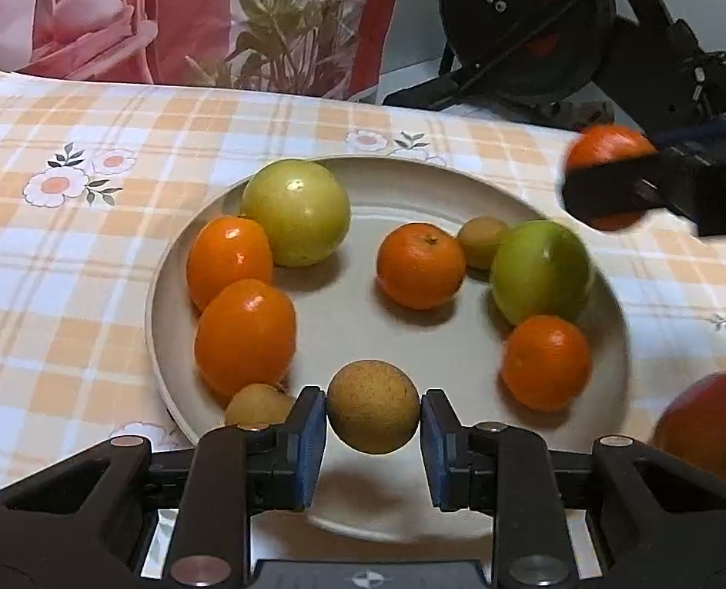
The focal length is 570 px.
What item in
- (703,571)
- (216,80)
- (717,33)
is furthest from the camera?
(717,33)

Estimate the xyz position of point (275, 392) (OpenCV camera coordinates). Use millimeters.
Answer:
(-29, 32, 185)

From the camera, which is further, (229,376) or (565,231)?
(565,231)

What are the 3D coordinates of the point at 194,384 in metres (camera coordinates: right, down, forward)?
(-0.062, 0.033, 0.204)

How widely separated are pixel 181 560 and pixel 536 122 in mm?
1482

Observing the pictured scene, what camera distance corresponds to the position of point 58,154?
310 mm

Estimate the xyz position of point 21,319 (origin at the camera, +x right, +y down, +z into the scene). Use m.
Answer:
(-0.152, 0.013, 0.224)

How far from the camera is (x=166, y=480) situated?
9.5cm

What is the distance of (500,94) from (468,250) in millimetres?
1251

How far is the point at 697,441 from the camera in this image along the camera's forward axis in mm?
174

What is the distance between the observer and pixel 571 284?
22.8cm

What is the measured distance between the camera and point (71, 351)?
21.9 centimetres

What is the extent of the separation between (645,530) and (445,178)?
0.24m

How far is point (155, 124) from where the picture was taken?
34.6 cm

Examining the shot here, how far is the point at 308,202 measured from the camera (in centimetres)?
23.6

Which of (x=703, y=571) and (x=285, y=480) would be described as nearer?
(x=703, y=571)

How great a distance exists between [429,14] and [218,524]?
1615 mm

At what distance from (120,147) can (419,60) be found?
4.625 feet

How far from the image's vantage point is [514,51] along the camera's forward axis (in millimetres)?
1260

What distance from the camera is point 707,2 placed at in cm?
108.3

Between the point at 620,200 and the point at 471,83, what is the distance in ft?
4.43

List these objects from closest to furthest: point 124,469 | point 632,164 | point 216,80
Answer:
1. point 124,469
2. point 632,164
3. point 216,80

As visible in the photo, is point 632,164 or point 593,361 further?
point 593,361
